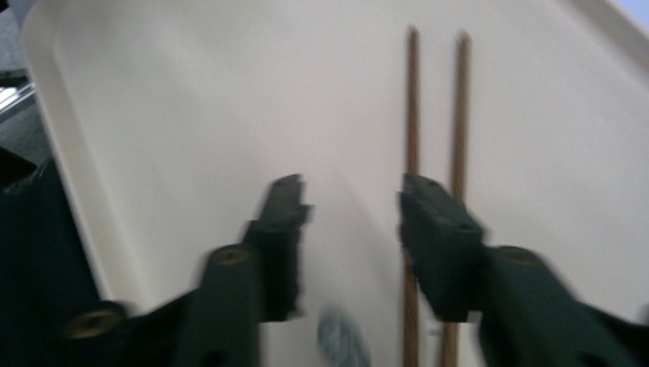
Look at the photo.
(1) Distance of the point at (222, 181) from the lens?
Solution: 17.3 cm
(2) How far is it from the point at (395, 17) over to the chopsticks at (414, 100)?
Solution: 5.0 cm
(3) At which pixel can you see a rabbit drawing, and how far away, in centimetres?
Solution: rabbit drawing not found
